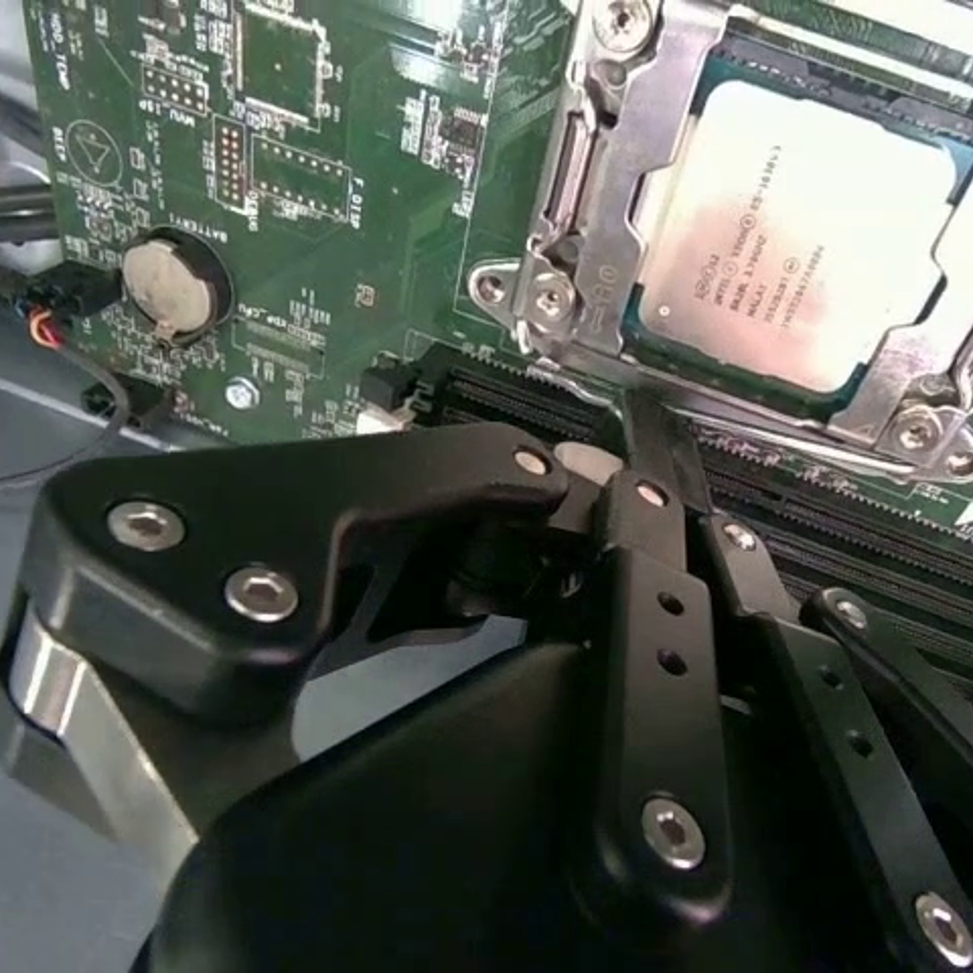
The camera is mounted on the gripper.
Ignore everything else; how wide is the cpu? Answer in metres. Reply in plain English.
Something like 0.044 metres.

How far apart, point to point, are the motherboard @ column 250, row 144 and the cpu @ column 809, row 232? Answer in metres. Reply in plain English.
~0.104 metres

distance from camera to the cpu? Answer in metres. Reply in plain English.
0.126 metres, roughly.

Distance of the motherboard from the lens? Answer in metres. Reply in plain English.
Estimated at 0.150 metres.

